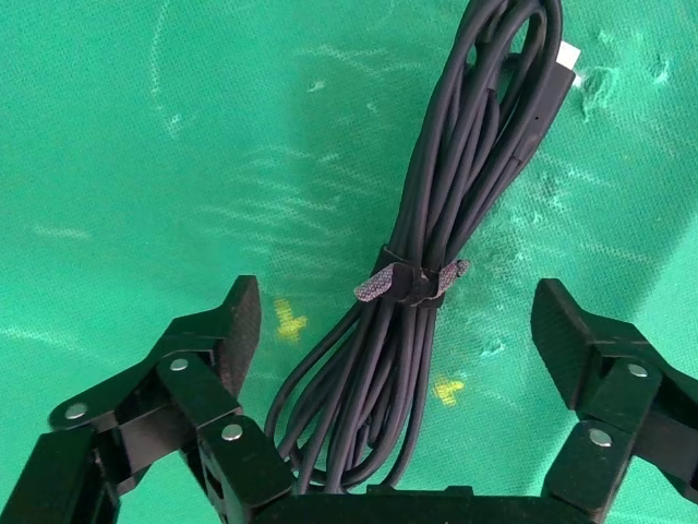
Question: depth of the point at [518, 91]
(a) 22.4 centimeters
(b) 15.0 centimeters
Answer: (b)

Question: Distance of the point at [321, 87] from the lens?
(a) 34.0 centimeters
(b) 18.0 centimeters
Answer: (b)

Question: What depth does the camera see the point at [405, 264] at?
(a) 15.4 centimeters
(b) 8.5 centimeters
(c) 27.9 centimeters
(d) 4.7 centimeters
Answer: (a)

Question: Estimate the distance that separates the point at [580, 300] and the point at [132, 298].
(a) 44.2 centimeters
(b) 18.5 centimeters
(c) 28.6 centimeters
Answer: (b)

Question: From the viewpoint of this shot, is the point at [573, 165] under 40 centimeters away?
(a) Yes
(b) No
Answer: (a)

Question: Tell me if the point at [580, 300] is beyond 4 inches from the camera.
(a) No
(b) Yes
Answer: (b)

